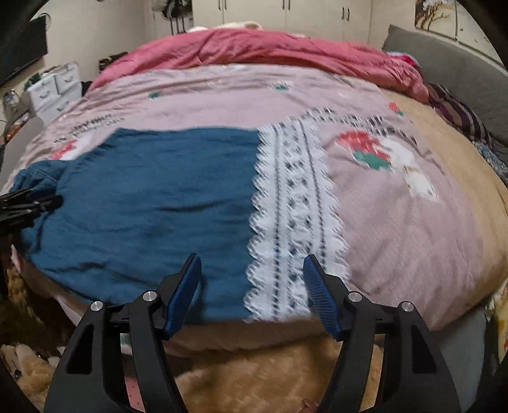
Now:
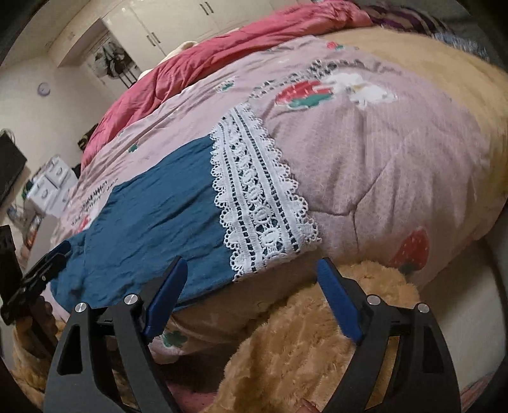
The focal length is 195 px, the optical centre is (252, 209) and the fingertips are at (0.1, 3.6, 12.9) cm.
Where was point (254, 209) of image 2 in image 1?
[295, 254]
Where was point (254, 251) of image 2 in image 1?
[279, 298]
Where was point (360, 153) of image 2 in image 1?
[401, 243]
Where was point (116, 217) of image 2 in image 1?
[108, 167]
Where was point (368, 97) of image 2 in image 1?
[417, 185]
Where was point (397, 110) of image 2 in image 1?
[436, 213]
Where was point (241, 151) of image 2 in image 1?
[298, 177]
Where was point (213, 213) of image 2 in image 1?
[242, 234]
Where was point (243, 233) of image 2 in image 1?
[273, 273]
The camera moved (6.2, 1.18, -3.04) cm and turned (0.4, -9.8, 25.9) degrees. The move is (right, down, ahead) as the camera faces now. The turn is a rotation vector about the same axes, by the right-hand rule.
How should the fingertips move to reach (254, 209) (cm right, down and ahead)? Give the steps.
Same point in image 1: (295, 254)
Lens distortion: small
Without the rotation = (295, 254) rotated by (-0.4, 9.8, -25.9) degrees = (348, 226)
Disparity in x = 348 - 254 = 94 px
Pixels from centre = 348 - 252 = 96 px
Depth = (focal length * move right - pixels from centre * move ahead) / disparity = (195 * 6.2 - 96 * (-3.04)) / 94 = (1209 - (-291.84)) / 94 = 1500.84 / 94 = 16.0 cm
Right of the camera = (x - centre x) * depth / focal length = (254 - 252) * 16.0 / 195 = 0.2 cm
Down from the camera = (y - centre y) * depth / focal length = (209 - 209) * 16.0 / 195 = 0.0 cm
From the fingertips = (right, down, depth) - fingertips = (0.2, 0.0, 16.0) - (0.1, 3.6, 12.9) = (0.1, -3.6, 3.1) cm
Between the fingers? no
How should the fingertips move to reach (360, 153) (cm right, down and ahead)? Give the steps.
Same point in image 1: (401, 243)
Lens distortion: too large to triangulate
Estimated depth ≈ 14.0 cm
Right of the camera ≈ 9.0 cm
Down from the camera ≈ -4.6 cm
From the fingertips = (right, down, depth) - fingertips = (9.0, -4.6, 14.0) - (0.1, 3.6, 12.9) = (8.9, -8.2, 1.1) cm
Between the fingers? no
